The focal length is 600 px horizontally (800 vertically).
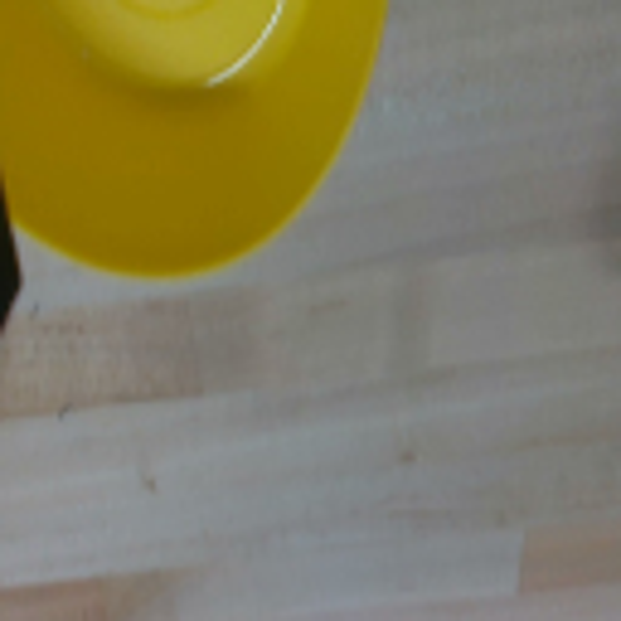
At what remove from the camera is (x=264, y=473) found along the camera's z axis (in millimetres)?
254

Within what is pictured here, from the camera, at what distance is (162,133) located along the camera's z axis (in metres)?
0.17

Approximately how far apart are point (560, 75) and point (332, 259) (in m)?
0.08

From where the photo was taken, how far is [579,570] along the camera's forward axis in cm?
28.4

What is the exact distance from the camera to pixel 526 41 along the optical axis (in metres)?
0.18

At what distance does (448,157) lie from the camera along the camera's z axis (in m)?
0.20

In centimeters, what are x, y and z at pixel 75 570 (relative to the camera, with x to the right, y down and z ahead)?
(-10.8, 8.9, 27.6)

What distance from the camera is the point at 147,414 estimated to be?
0.784 ft

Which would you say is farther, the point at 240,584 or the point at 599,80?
the point at 240,584

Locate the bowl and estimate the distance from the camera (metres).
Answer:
[172,123], 0.174 metres

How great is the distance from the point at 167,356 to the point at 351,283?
0.239 ft

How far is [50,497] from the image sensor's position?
257 millimetres

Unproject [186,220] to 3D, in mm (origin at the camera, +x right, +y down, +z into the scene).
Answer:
(-34, -18, 163)

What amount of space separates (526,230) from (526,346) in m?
0.04

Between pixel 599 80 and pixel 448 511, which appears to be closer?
pixel 599 80

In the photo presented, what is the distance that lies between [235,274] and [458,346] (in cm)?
8.7

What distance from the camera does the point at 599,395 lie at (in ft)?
0.79
